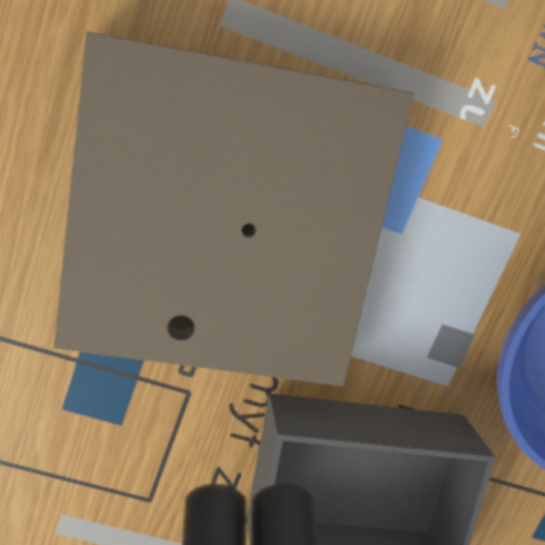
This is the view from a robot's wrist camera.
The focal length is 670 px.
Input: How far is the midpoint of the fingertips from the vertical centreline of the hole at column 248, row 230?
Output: 2 cm
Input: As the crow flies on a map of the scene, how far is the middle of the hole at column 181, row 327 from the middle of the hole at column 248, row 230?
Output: 6 cm
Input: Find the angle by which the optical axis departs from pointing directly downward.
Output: 18°
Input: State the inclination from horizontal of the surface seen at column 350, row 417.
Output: 90°
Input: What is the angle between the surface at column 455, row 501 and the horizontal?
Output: 90°
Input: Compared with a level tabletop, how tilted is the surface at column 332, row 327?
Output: 0°
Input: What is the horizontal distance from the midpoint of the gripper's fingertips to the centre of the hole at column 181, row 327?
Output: 6 cm
